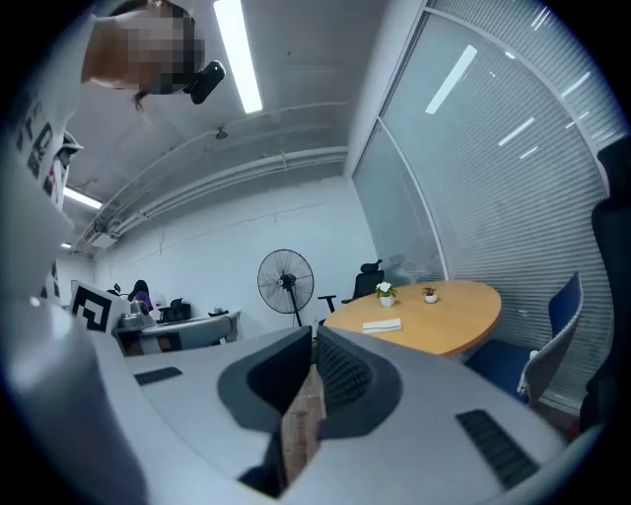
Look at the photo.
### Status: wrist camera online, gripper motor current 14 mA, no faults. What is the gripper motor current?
14 mA

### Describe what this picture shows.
A wide-angle view of an office with grey desks, a rounded wooden table with small potted plants, chairs, a standing fan, a glass wall with blinds, and a person partly in view at the upper left.

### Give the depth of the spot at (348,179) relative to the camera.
234 centimetres

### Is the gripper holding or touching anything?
It doesn't appear to be holding anything.

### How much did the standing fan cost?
Can't tell from the photo.

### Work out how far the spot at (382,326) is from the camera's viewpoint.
60 centimetres

